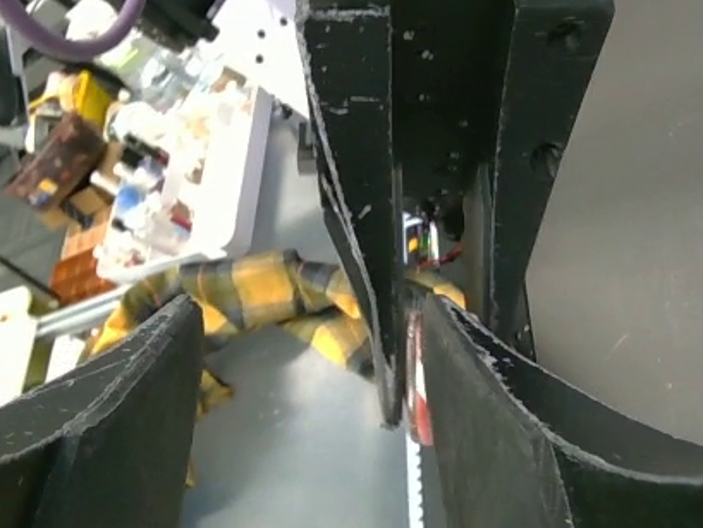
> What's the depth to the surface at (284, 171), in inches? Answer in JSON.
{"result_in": 35.3}
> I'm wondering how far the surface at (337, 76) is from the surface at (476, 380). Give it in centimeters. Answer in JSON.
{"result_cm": 8.6}
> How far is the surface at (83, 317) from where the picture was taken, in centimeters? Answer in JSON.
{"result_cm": 98.9}
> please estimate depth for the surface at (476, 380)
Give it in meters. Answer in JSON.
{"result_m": 0.099}
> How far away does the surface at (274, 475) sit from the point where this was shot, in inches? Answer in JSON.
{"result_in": 28.1}
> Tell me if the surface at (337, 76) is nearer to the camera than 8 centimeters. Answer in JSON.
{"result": false}
